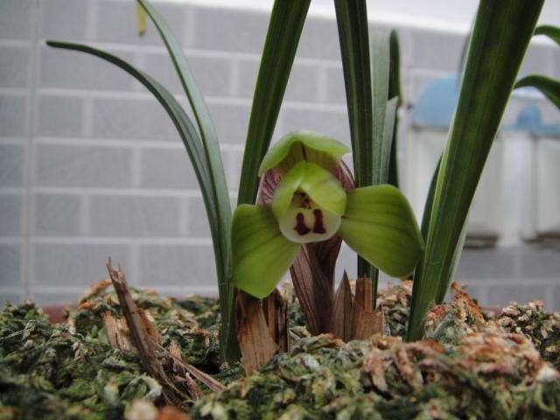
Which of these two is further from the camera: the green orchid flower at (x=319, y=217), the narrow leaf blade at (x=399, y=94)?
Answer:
The narrow leaf blade is the farther one.
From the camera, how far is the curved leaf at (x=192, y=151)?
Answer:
22.8 cm from the camera.
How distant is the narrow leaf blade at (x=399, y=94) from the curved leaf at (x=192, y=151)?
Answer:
7.6 cm
